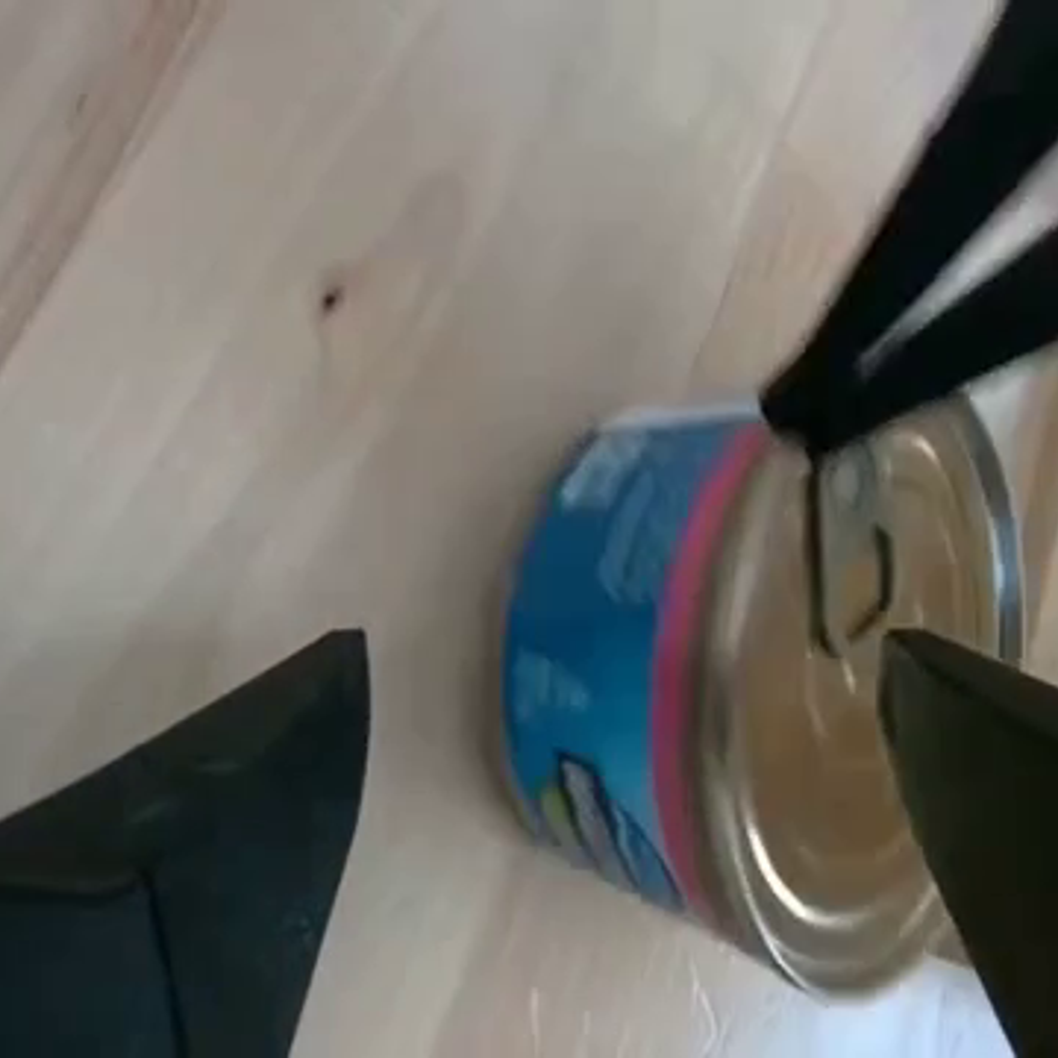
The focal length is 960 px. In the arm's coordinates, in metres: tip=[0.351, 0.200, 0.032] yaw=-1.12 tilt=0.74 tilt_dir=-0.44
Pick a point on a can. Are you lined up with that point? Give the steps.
Can: at (695, 747)
Going straight down, the gripper lands at: (523, 674)
Error right in the picture ≈ 0.008 m
Error up in the picture ≈ -0.007 m
Picture right, in the arm's axes = (cos(yaw), sin(yaw)) = (cos(-1.12), sin(-1.12)) = (0.436, -0.900)
Picture up, in the arm's axes = (-sin(yaw), cos(yaw)) = (0.900, 0.436)
Move = error right * picture right + error up * picture up = 0.008 * (0.436, -0.900) + (-0.007) * (0.900, 0.436) = (-0.003, -0.010) m
New position = tip + move = (0.351, 0.200) + (-0.003, -0.010) = (0.348, 0.190) m
Distance to move = sqrt((-0.003)^2 + (-0.010)^2) = 0.010 m
Lined up (within 0.02 m)? 0.010 < 0.02, so yes
